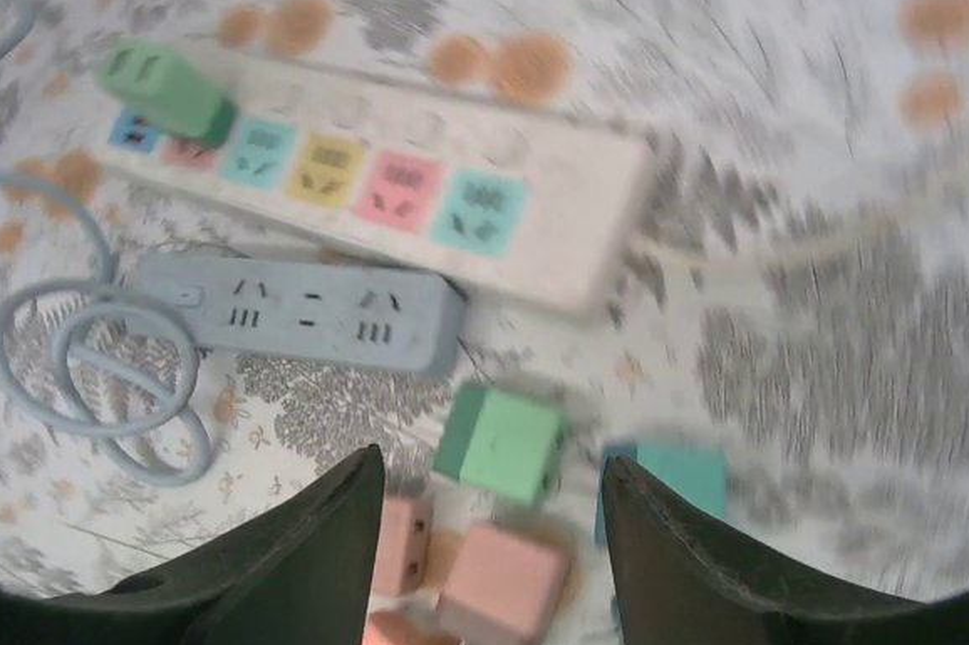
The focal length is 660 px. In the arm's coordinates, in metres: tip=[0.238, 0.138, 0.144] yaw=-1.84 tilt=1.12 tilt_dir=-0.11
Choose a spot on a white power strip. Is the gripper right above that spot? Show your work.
White power strip: at (513, 201)
Spot straight below the gripper: (596, 499)
Offset right in the picture ≈ -0.025 m
Offset up in the picture ≈ 0.122 m
Picture right, in the arm's axes = (cos(yaw), sin(yaw)) = (cos(-1.84), sin(-1.84)) = (-0.266, -0.964)
Picture up, in the arm's axes = (-sin(yaw), cos(yaw)) = (0.964, -0.266)
Move = offset right × picture right + offset up × picture up = -0.025 × (-0.266, -0.964) + 0.122 × (0.964, -0.266) = (0.124, -0.008) m
Target = tip + move = (0.238, 0.138) + (0.124, -0.008) = (0.362, 0.130) m
Length of the move = √(0.124² + (-0.008)²) = 0.124 m
Lined up (within 0.02 m)? 0.124 ≥ 0.02, so no
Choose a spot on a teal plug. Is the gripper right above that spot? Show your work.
Teal plug: at (151, 76)
Spot straight below the gripper: (596, 499)
Offset right in the picture ≈ -0.179 m
Offset up in the picture ≈ 0.184 m
Picture right, in the arm's axes = (cos(yaw), sin(yaw)) = (cos(-1.84), sin(-1.84)) = (-0.266, -0.964)
Picture up, in the arm's axes = (-sin(yaw), cos(yaw)) = (0.964, -0.266)
Move = offset right × picture right + offset up × picture up = -0.179 × (-0.266, -0.964) + 0.184 × (0.964, -0.266) = (0.225, 0.124) m
Target = tip + move = (0.238, 0.138) + (0.225, 0.124) = (0.463, 0.262) m
Length of the move = √(0.225² + 0.124²) = 0.257 m
Lined up (within 0.02 m)? 0.257 ≥ 0.02, so no
